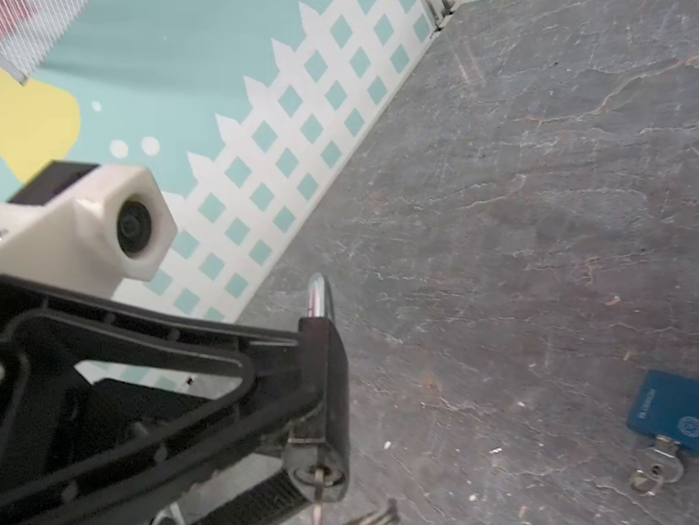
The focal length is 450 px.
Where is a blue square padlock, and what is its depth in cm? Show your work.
Position in the image: (682, 407)
Edge pixels: (669, 439), (692, 379)
Size in pixels = √((692 − 669)² + (439 − 379)²) = 64 px
Real size ≈ 3.4 cm
Depth = focal length × real size / size in pixels = 450 × 3.4 / 64 = 23.9 cm
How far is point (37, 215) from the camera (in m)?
0.141
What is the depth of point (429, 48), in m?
0.628
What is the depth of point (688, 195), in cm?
30.7
